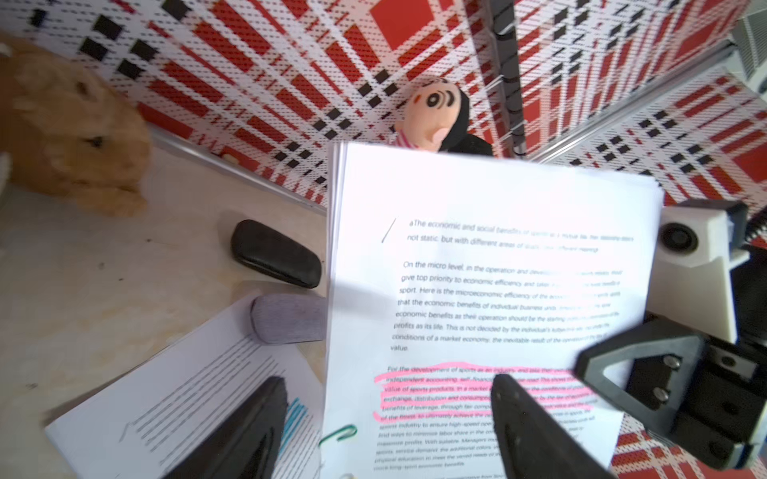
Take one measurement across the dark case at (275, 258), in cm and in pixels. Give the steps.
Actual span ≈ 6.1 cm
Opposite edges: (268, 275), (285, 236)
Span in pixels = √((285 − 268)² + (275 − 236)²) = 43 px
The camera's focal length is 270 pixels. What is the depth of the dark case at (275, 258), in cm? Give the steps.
Depth = focal length × actual span ÷ span in pixels = 270 × 6.1 ÷ 43 = 38.3 cm
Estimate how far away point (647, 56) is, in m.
0.58
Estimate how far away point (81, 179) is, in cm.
22.3
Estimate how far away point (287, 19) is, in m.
0.33
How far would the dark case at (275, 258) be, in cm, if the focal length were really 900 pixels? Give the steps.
Depth = focal length × actual span ÷ span in pixels = 900 × 6.1 ÷ 43 = 127.7 cm
